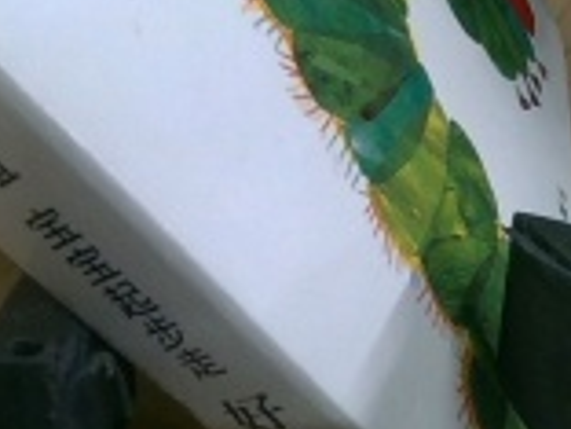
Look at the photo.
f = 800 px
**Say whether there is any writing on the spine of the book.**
Yes, there is.

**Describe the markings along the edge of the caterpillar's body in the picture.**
Short, thin, hair-like strokes stick out along the edge of its body.

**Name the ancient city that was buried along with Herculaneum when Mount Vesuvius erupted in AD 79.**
The Roman city of Pompeii was buried in that eruption.

**Which is further into the scene, pixel 126,346 or pixel 367,53? Return JSON.**
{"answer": "pixel 367,53"}

**Depth check: is the tilted book seen at 192,71 in front of pixel 345,34 from the camera's point of view? Return JSON.**
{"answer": true}

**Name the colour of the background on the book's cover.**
The cover's background is white, with a slightly bluish tint in this light.

